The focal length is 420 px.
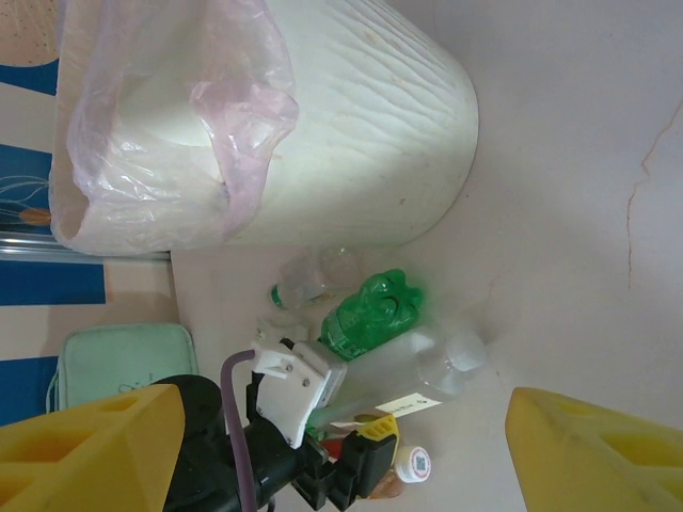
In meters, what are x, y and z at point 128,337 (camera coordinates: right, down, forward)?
(-0.390, 0.151, 0.771)

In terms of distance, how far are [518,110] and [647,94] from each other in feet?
0.303

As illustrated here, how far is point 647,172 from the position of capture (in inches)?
11.10

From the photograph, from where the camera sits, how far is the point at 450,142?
353 mm

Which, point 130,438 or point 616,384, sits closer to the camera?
point 130,438

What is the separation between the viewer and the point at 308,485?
334mm

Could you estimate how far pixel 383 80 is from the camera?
0.941 ft

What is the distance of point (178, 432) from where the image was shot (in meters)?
0.092

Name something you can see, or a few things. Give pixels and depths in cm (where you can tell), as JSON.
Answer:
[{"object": "bin", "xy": [352, 140], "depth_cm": 28.1}, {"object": "green bottle", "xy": [374, 309], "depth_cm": 40.3}, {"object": "clear bottle", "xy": [427, 364]}, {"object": "pinkish bag", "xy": [240, 118], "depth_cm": 20.5}]

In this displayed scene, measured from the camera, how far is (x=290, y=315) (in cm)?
55.6

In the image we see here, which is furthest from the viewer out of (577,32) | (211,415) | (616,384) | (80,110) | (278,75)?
(577,32)

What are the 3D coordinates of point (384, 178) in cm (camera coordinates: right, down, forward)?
(3.5, -5.9, 32.1)

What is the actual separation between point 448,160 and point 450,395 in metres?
0.201

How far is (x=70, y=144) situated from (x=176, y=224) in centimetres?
7.8

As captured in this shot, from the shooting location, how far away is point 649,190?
281 millimetres

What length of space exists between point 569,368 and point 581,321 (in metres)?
0.037

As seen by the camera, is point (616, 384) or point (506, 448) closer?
point (616, 384)

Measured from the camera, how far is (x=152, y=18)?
17.6 cm
